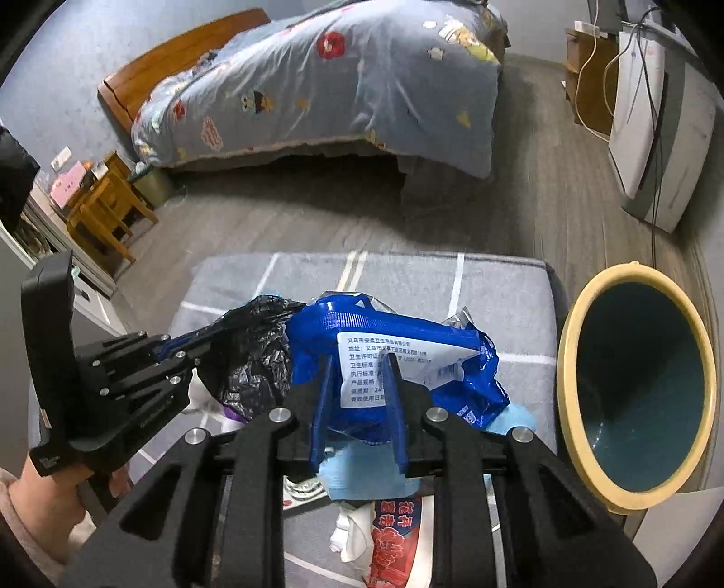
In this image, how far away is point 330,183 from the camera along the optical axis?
0.859m

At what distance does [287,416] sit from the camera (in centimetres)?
7.5

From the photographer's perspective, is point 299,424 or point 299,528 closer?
point 299,424

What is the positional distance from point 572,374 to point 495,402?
3.72 inches

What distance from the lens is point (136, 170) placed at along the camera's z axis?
112.9cm

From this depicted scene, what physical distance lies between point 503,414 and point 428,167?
0.557 m

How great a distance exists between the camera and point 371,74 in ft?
1.395

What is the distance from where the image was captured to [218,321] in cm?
20.6

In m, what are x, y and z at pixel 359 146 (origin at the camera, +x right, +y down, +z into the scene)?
(0.002, -0.374, 0.626)

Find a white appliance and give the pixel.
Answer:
(647, 131)

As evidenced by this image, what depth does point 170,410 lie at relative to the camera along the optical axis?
119 millimetres

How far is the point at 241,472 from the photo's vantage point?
0.174 feet

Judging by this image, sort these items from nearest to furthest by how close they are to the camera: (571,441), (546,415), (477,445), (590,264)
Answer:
(477,445)
(571,441)
(546,415)
(590,264)

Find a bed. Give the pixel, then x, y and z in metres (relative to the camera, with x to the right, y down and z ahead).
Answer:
(317, 82), at (-0.095, -0.497, 0.500)

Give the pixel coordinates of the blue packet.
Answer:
[402,356]

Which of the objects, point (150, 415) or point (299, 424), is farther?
point (150, 415)

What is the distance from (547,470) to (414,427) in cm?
4.3

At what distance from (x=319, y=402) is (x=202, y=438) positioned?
0.039 meters

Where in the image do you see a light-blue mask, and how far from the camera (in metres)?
(367, 480), 0.175 metres

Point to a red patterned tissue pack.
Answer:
(394, 538)

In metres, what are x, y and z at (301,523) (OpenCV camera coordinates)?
(-0.054, 0.213, 0.192)

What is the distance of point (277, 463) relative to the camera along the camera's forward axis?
6.1cm
